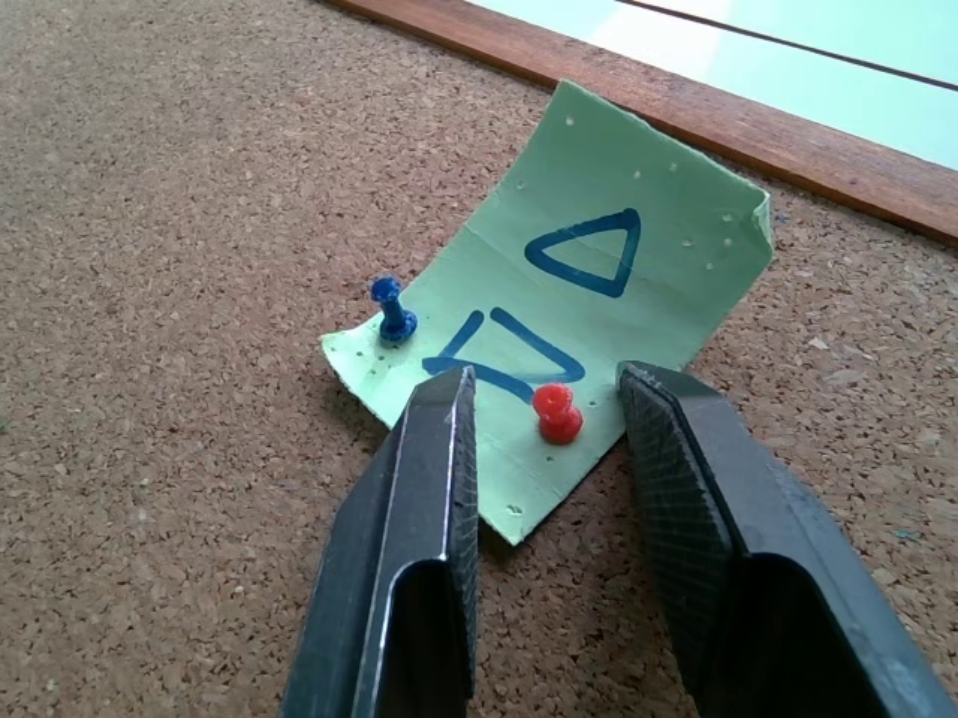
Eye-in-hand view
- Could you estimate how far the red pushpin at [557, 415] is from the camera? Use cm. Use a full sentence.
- The z-distance from the camera to the red pushpin at [557, 415] is 9.9 cm.
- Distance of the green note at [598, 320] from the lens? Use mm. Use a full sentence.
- The range from the camera to the green note at [598, 320] is 109 mm.
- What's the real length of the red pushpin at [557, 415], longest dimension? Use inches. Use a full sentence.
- The longest side of the red pushpin at [557, 415] is approximately 0.4 in.
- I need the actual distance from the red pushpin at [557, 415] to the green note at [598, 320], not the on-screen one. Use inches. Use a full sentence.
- Measured in 3D, the distance from the red pushpin at [557, 415] to the green note at [598, 320] is 0.8 in.
